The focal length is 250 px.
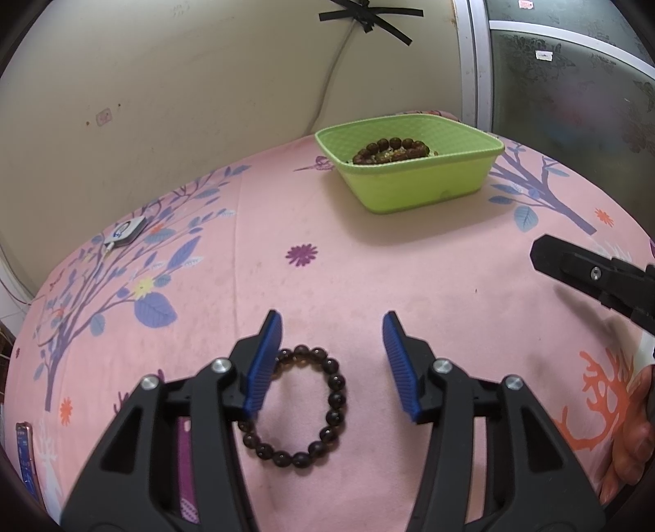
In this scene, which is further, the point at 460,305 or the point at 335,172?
the point at 335,172

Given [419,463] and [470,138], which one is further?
[470,138]

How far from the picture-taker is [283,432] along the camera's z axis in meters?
0.103

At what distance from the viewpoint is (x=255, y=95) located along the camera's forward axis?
0.351 metres

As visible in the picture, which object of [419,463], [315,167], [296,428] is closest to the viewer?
[419,463]

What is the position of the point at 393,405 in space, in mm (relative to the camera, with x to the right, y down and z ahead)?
(31, 72, 106)

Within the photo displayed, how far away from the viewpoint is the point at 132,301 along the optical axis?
193 millimetres

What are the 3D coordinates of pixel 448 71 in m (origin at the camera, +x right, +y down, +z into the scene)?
(0.269, -0.428, 0.412)

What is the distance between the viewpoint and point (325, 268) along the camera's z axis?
18.3 centimetres

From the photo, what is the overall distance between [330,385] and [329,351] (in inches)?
0.88

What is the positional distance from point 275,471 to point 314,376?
0.057m

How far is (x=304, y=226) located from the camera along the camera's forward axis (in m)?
0.227

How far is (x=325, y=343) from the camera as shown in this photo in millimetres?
138

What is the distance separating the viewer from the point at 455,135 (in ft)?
0.834

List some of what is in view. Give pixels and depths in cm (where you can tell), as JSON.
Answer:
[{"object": "glass door", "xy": [573, 82]}, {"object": "phone", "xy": [27, 458]}, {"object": "dark beaded bracelet", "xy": [311, 409]}, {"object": "green basket", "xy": [426, 192], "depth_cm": 20.2}, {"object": "pink floral bed sheet", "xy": [409, 278], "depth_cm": 16.1}, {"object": "cable", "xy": [108, 247]}]

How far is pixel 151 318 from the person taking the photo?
17.4 centimetres

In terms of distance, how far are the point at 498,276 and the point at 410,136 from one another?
0.243m

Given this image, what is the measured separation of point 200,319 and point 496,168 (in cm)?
36.0
